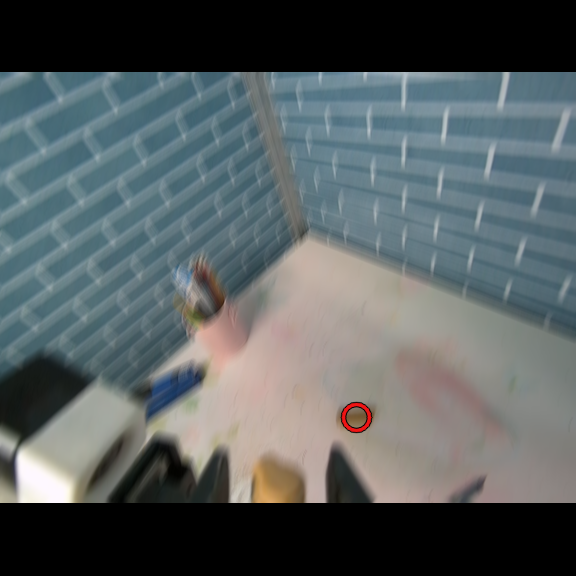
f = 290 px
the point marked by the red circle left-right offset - 5.2 inches right
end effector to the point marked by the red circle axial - 10.4 inches
